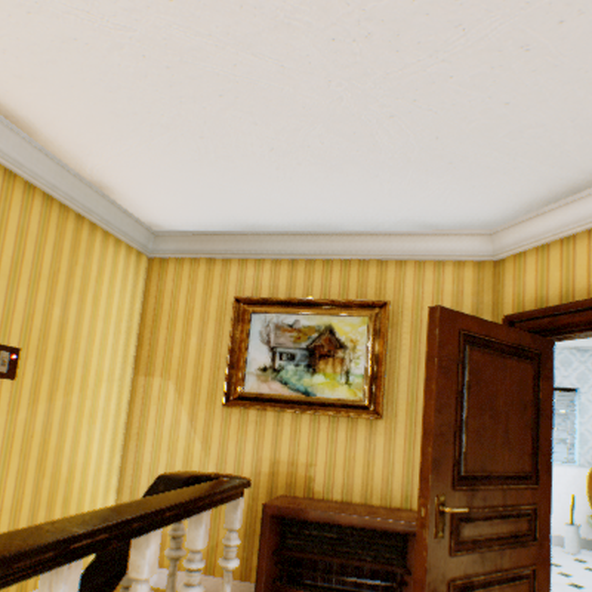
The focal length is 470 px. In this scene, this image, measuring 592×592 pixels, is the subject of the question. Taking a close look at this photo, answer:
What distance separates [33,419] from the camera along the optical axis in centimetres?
334

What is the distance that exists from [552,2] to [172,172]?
8.18ft

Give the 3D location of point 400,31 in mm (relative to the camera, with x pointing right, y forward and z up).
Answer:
(453, 2165, 1104)

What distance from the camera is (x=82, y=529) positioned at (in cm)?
101

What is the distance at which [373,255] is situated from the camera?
4.15 metres

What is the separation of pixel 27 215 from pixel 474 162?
295cm

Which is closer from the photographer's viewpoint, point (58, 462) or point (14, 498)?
point (14, 498)

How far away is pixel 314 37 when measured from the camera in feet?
7.40

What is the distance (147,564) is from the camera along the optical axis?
1.27 metres

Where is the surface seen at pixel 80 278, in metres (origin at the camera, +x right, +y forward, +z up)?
(-1.67, 3.86, 0.10)

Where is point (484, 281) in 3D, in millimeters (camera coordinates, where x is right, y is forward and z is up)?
(1570, 3888, 98)

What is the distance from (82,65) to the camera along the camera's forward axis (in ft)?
8.58

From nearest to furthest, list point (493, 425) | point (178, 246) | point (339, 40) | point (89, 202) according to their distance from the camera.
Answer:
point (339, 40)
point (493, 425)
point (89, 202)
point (178, 246)

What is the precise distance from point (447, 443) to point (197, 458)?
2.39 meters

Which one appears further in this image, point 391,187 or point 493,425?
point 391,187

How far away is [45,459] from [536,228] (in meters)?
3.99

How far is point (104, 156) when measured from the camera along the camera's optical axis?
11.4ft

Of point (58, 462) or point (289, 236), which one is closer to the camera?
point (58, 462)

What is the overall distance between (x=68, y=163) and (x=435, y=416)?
307 centimetres

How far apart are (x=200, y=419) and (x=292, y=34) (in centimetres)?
308

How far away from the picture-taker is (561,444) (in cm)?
679

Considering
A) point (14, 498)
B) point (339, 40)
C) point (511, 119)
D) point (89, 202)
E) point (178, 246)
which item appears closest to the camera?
point (339, 40)

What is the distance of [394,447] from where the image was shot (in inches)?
146
